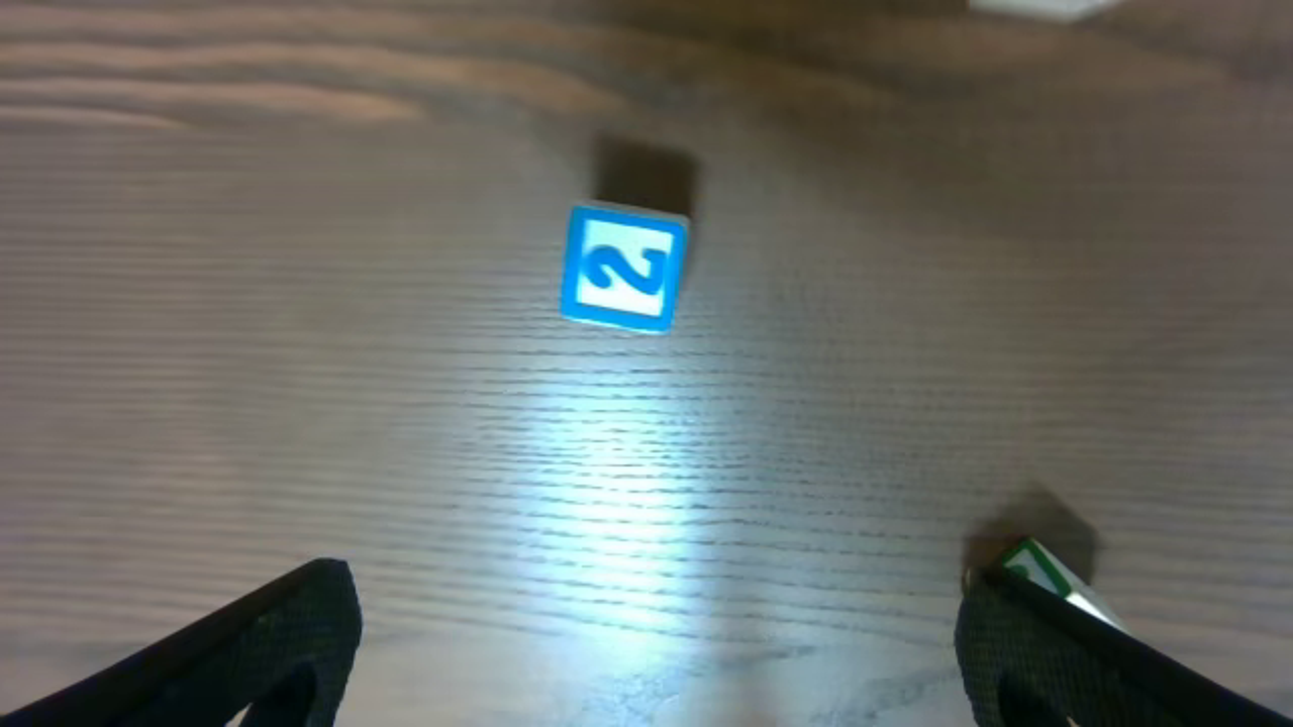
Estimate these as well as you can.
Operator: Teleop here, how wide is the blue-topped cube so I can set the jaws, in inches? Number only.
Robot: 1.1
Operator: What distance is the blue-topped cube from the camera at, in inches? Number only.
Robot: 6.4
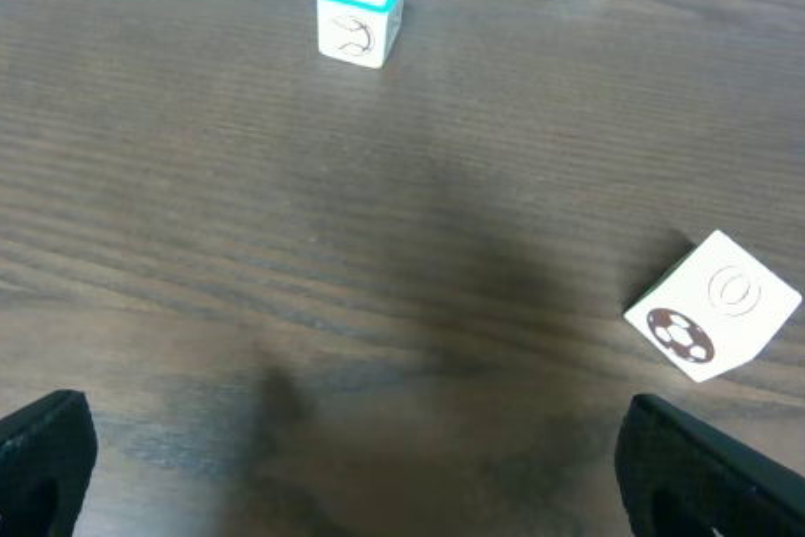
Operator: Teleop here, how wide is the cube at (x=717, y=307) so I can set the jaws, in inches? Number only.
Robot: 1.5
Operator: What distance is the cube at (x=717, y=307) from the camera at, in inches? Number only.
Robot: 6.5
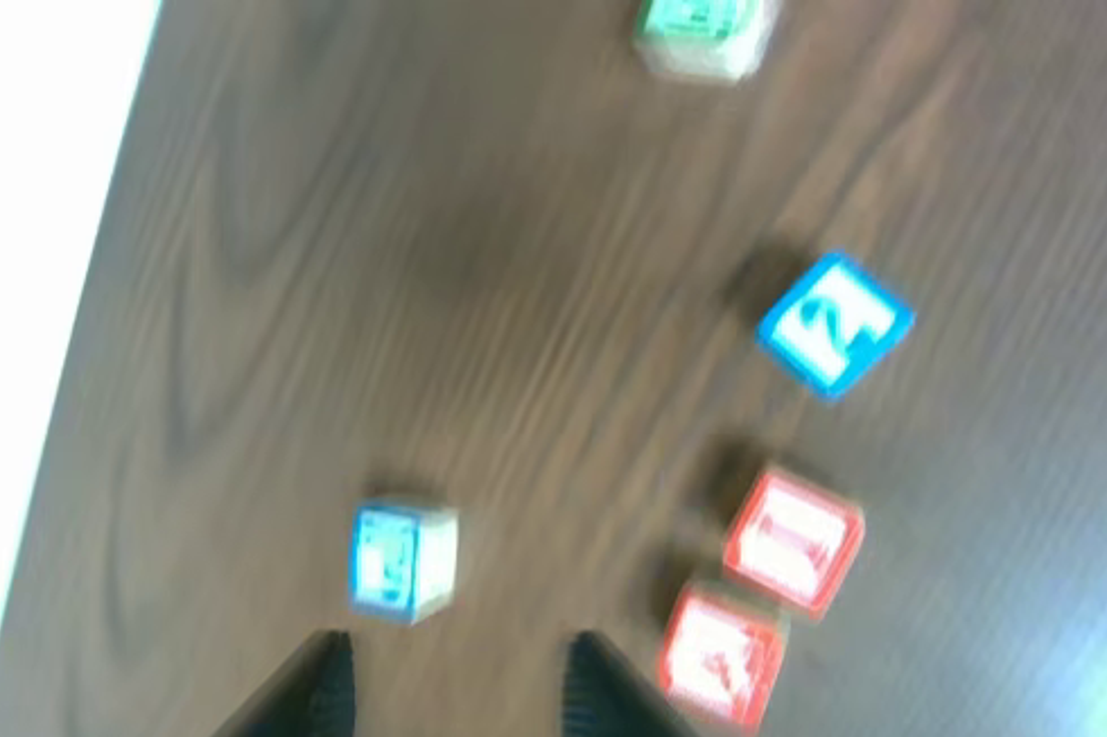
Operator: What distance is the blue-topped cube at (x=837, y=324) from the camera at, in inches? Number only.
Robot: 8.1
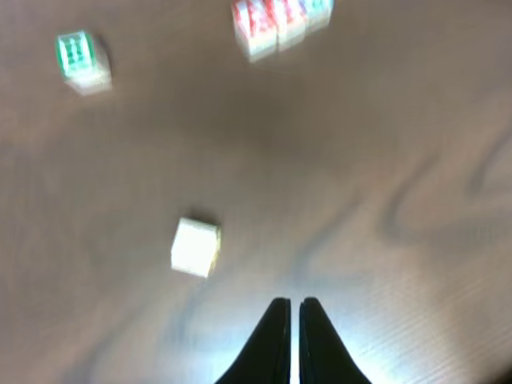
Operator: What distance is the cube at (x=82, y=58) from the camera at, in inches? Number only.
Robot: 11.4
